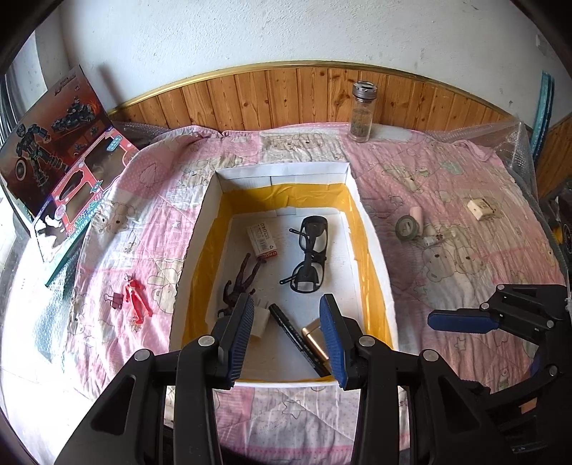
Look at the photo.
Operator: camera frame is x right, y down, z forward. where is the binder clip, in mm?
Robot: (-349, 116, 336)
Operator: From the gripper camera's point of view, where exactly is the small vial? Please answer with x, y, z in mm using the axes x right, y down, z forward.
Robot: (299, -6, 368)
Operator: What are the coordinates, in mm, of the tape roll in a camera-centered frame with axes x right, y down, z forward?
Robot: (230, -29, 369)
